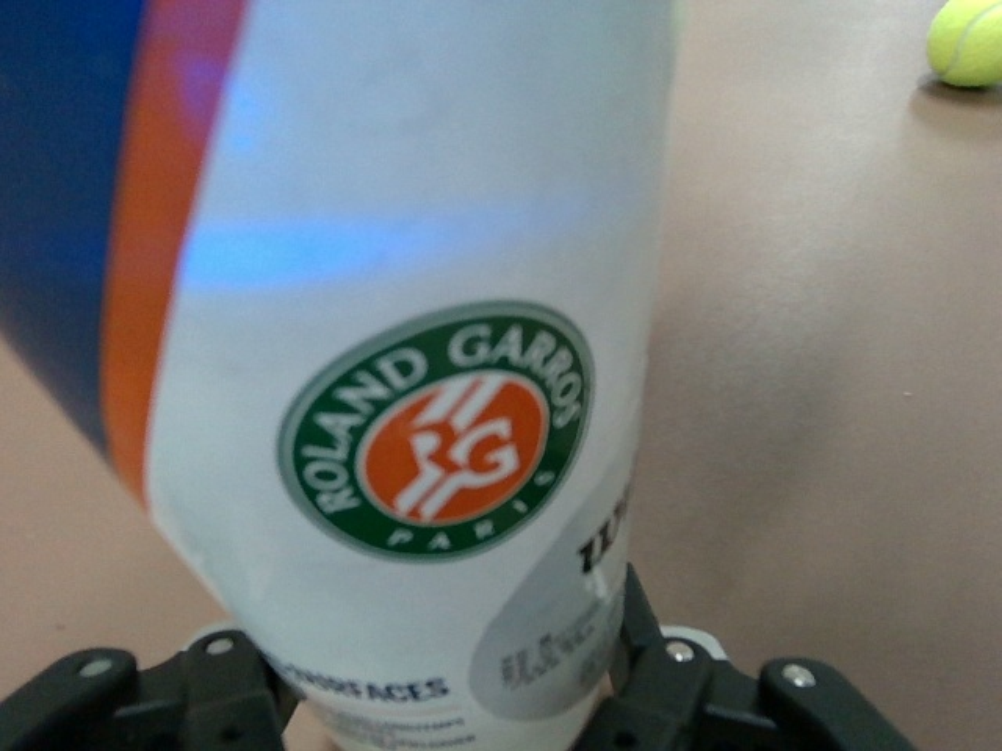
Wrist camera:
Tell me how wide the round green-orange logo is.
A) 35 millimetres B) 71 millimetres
A
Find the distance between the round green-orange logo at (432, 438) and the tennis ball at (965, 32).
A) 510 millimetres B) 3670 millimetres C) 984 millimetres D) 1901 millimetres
A
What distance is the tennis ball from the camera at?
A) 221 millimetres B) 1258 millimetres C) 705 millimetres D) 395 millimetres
D
